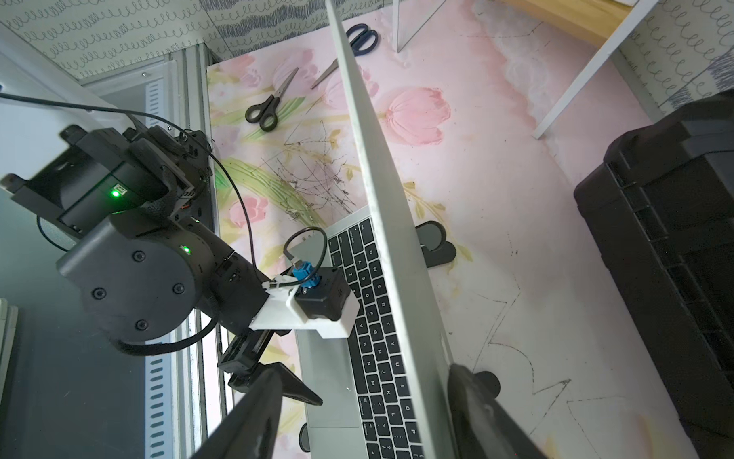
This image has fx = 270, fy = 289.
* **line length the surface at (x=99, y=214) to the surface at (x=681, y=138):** 19.1 inches
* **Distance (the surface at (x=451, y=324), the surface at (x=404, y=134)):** 11.4 inches
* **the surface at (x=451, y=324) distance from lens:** 14.7 inches
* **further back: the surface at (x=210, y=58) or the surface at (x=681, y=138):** The surface at (x=210, y=58)
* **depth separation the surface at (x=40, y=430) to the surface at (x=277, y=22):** 7.4 inches
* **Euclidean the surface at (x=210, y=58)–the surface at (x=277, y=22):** 6.4 inches
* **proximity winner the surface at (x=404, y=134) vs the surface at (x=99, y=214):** The surface at (x=99, y=214)
